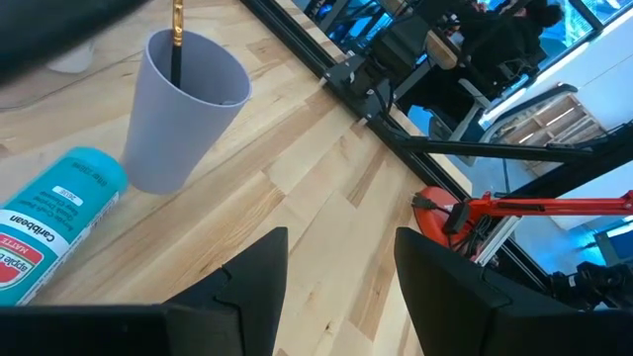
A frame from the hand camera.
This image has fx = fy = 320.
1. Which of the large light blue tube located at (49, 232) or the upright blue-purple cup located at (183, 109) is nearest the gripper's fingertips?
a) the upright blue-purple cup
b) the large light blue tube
a
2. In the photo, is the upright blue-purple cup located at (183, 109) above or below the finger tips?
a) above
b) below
a
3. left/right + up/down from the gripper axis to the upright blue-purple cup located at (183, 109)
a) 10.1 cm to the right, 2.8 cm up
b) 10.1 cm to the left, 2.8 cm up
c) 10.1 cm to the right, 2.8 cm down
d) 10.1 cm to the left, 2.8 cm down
b
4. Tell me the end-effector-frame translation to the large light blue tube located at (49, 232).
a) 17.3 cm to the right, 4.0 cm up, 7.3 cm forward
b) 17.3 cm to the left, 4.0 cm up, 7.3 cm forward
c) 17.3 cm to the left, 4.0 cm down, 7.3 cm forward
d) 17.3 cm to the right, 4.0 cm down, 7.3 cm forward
c
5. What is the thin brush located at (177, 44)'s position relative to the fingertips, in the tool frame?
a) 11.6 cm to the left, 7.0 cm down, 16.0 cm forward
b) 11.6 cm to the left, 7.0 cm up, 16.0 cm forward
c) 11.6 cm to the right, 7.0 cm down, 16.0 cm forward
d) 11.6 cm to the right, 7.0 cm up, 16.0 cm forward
b
